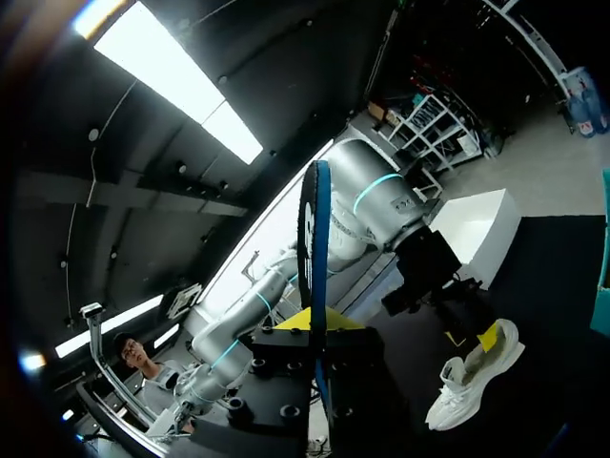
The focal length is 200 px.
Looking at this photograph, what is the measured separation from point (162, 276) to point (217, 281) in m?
1.69

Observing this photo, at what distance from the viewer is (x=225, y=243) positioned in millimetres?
4998

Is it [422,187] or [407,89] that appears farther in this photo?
[422,187]

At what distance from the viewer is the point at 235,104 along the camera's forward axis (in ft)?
7.49

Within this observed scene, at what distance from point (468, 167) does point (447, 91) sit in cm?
142.5

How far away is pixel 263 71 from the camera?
6.818ft

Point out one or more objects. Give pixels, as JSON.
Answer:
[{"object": "insole", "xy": [315, 247]}]

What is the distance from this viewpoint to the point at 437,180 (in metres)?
3.79

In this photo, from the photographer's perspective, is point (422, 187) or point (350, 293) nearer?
point (350, 293)

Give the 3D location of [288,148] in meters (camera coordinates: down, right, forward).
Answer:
(-2.232, -0.804, 4.798)

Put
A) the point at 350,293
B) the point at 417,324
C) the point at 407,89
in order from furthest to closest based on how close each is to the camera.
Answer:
the point at 407,89 → the point at 350,293 → the point at 417,324

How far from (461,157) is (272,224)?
15.034 ft

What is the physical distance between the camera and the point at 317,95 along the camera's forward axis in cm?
382.9

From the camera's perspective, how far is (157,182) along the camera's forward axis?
1.85 meters

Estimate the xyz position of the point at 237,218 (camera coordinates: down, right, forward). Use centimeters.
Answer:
(-41.9, -214.9, 496.4)

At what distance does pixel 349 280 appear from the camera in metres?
1.71

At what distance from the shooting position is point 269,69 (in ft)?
6.95

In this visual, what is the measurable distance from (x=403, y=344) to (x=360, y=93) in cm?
502.6
